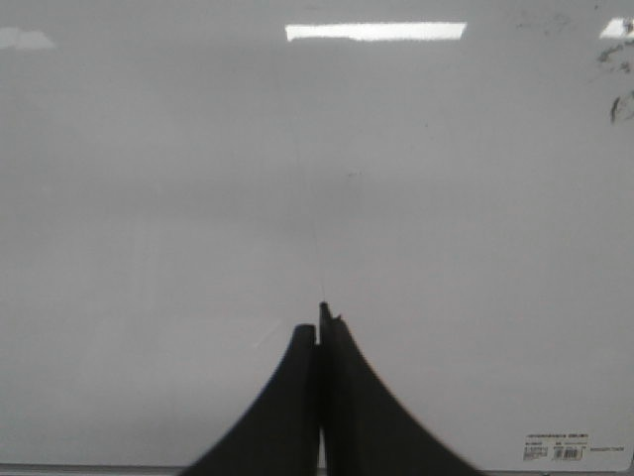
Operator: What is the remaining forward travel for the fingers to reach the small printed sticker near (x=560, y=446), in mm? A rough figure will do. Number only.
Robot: 200
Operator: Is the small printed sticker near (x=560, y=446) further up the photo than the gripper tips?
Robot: no
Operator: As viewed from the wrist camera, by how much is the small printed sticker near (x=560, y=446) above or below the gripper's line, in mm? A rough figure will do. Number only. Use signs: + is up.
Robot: -222
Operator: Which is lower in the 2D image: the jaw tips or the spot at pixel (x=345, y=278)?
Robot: the jaw tips
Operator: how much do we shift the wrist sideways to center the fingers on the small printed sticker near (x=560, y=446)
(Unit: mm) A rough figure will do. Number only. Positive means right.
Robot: 186
